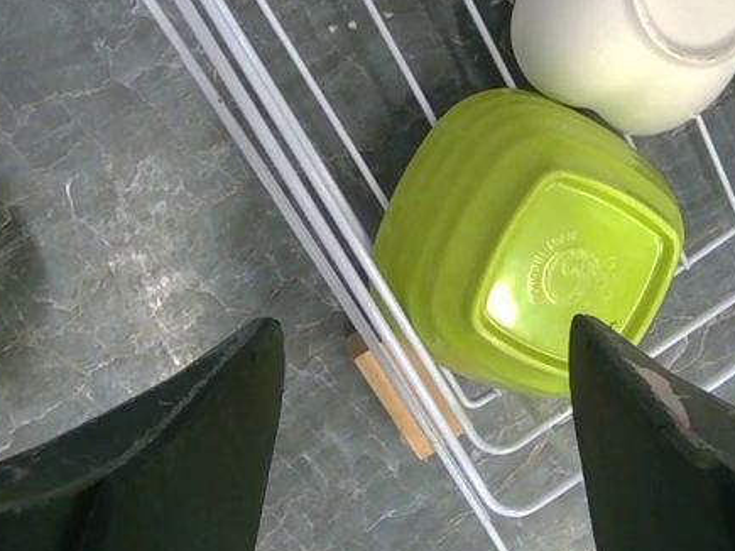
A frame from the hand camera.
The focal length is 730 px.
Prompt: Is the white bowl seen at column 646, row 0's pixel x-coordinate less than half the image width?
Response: no

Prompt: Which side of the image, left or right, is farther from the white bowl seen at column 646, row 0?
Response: left

